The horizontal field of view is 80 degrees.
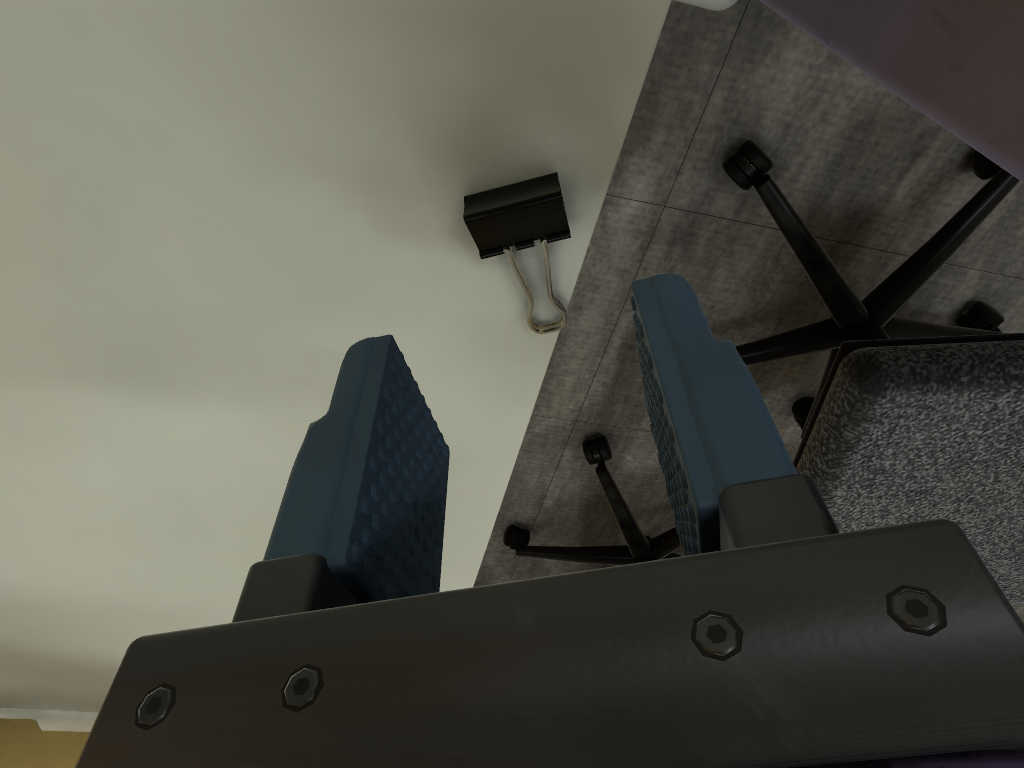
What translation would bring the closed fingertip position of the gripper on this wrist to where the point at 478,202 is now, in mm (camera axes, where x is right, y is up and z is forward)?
(-13, 46, 29)

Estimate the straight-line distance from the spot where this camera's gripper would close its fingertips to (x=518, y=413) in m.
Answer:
0.090

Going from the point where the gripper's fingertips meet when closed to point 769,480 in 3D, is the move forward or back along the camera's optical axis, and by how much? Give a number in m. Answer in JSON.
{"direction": "back", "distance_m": 0.057}

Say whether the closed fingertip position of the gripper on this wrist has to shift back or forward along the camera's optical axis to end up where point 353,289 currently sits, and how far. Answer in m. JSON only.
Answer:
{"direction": "forward", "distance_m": 0.052}

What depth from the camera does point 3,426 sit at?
221 millimetres

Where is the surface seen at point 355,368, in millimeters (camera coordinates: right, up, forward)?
(-30, 3, 115)

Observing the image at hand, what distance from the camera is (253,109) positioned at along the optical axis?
0.485ft

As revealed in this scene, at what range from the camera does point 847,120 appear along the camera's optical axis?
34.52 inches

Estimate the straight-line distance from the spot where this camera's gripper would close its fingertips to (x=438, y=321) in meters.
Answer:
0.069

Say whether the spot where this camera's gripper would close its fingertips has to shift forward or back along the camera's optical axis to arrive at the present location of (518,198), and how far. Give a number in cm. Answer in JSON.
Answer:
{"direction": "forward", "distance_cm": 2.5}

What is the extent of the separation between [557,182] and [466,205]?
2.5 cm

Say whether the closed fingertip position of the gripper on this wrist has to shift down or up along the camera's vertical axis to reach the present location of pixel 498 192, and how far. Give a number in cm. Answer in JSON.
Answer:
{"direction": "up", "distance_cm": 4.9}

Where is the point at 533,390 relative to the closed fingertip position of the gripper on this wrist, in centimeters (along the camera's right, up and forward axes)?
(0.4, -0.4, 8.2)

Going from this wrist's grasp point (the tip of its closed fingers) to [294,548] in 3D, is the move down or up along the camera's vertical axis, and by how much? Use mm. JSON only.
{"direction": "down", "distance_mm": 25}

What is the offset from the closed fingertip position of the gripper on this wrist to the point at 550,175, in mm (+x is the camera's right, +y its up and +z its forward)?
(6, 53, 28)

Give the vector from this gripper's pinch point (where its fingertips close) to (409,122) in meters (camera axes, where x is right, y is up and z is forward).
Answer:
(-0.029, 0.063, 0.019)

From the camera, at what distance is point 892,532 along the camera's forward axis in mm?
61

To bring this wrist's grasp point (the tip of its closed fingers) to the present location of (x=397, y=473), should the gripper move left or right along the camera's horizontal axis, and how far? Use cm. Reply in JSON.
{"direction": "left", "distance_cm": 2.5}
